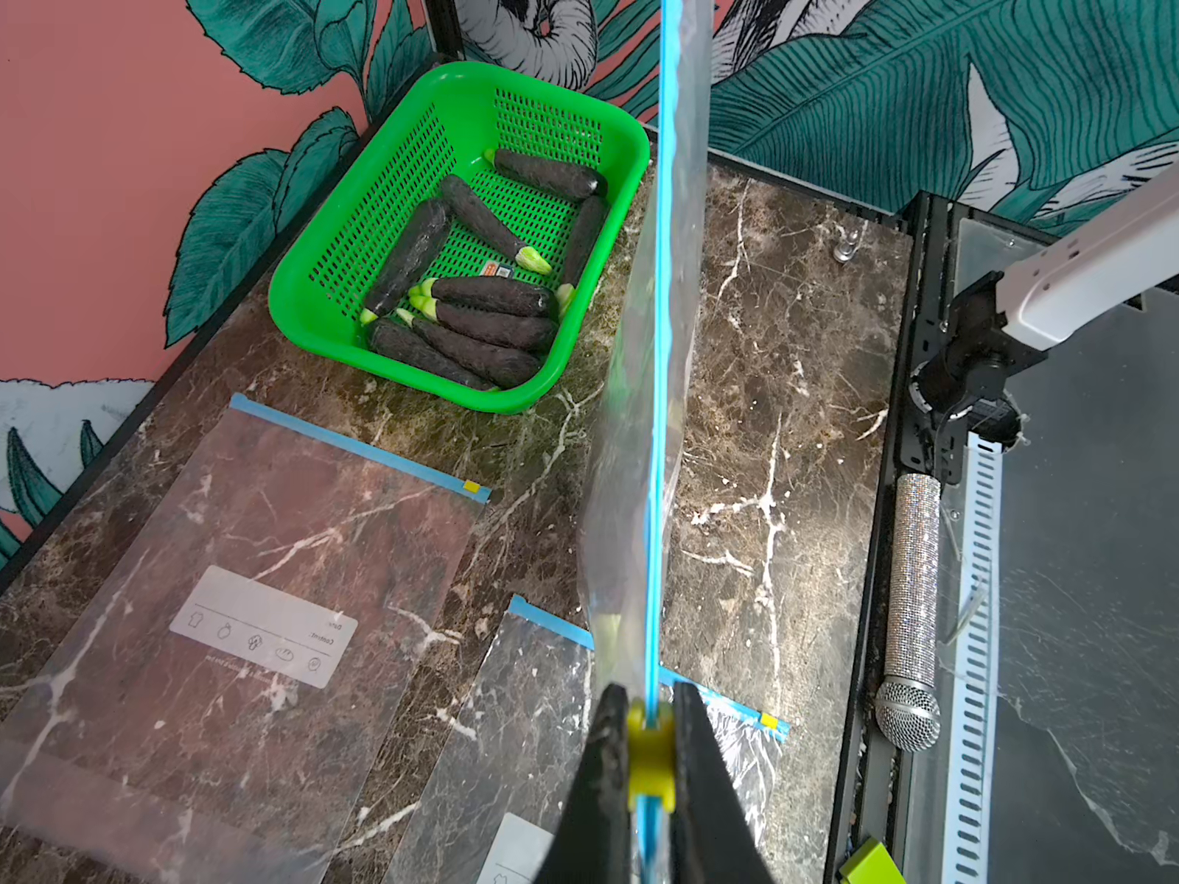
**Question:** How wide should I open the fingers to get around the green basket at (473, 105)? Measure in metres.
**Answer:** 0.272 metres

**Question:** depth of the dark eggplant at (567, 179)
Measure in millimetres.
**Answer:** 597 millimetres

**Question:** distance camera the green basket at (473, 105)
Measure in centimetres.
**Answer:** 59.4 centimetres

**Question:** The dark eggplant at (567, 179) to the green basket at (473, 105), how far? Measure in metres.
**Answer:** 0.138 metres

